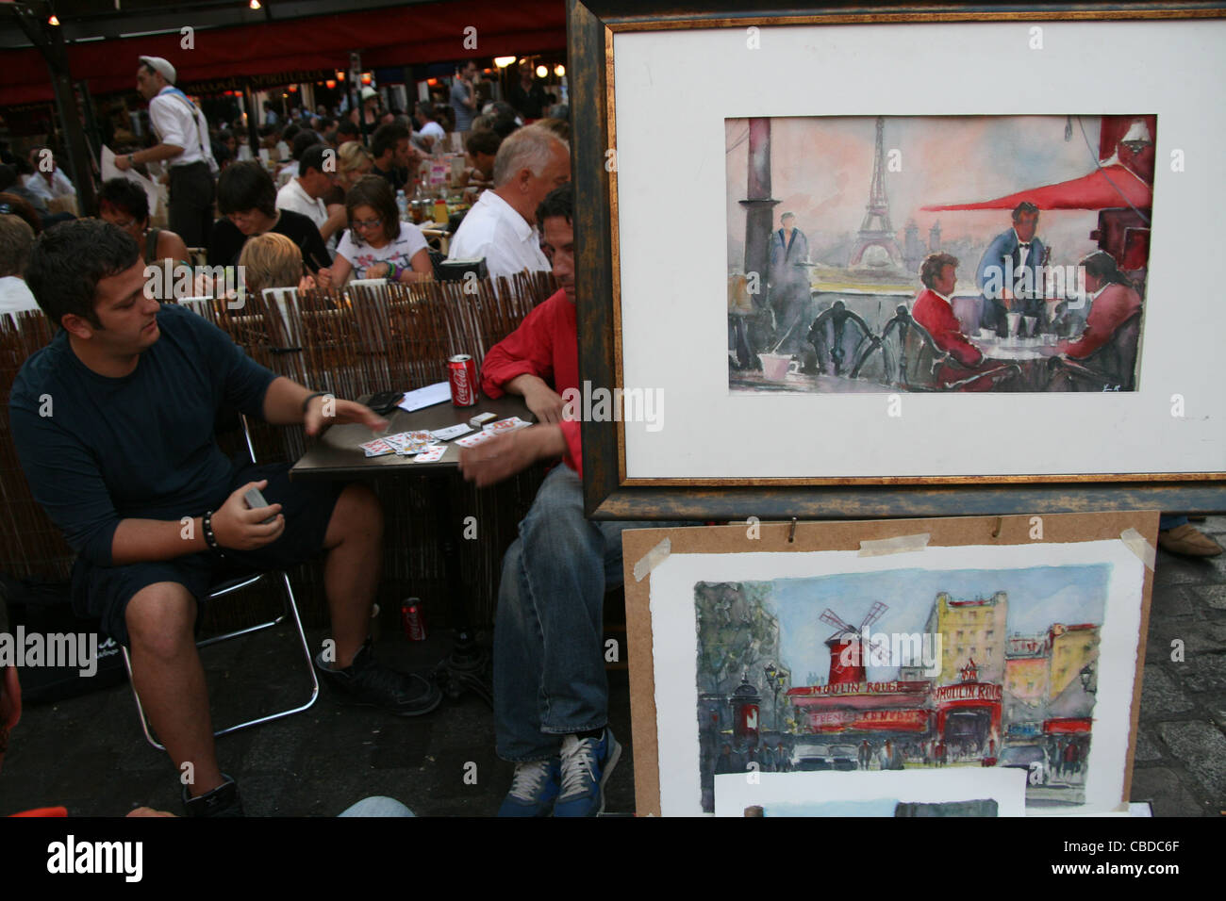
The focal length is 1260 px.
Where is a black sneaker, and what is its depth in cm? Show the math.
Position in the image: (380, 685)
Opposite edges: (315, 665), (439, 702)
Span in pixels = √((439 - 315)² + (702 - 665)²) = 129 px
True span ≈ 31.5 cm
Distance = focal length · true span / span in pixels = 1260 · 31.5 / 129 = 307.7 cm
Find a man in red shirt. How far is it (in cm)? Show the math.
Position in the image: (548, 562)
Opposite edges: (543, 204), (558, 811)
Span in pixels = √((558 - 543)² + (811 - 204)²) = 607 px
True span ≈ 113.6 cm
Distance = focal length · true span / span in pixels = 1260 · 113.6 / 607 = 235.8 cm
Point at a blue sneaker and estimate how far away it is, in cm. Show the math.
Position in the image: (587, 774)
Opposite edges: (571, 815), (605, 727)
Span in pixels = √((605 - 571)² + (815 - 727)²) = 94 px
True span ≈ 17.6 cm
Distance = focal length · true span / span in pixels = 1260 · 17.6 / 94 = 235.9 cm
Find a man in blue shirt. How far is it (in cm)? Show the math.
Position in the image: (182, 489)
Opposite edges: (49, 235), (240, 808)
Span in pixels = √((240 - 49)² + (808 - 235)²) = 604 px
True span ≈ 129.1 cm
Distance = focal length · true span / span in pixels = 1260 · 129.1 / 604 = 269.3 cm
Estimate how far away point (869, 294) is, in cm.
151.5
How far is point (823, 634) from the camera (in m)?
1.615
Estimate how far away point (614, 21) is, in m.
1.440
